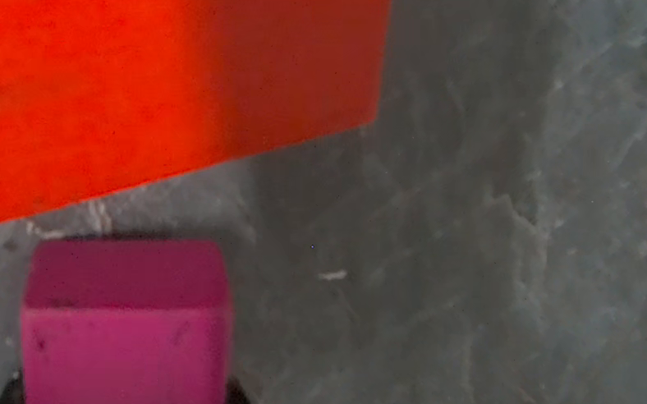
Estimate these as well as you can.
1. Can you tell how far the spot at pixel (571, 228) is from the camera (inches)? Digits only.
6.0
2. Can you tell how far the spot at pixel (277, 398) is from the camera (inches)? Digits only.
5.2
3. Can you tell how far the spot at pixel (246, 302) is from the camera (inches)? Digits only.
4.4
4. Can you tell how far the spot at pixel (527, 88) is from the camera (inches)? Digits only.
4.8
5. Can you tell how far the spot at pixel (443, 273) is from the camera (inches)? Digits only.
5.4
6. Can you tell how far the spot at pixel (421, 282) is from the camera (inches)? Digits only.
5.3
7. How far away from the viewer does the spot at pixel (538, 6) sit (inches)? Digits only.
4.4
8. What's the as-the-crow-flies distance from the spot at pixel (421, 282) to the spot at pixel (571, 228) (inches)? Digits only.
1.6
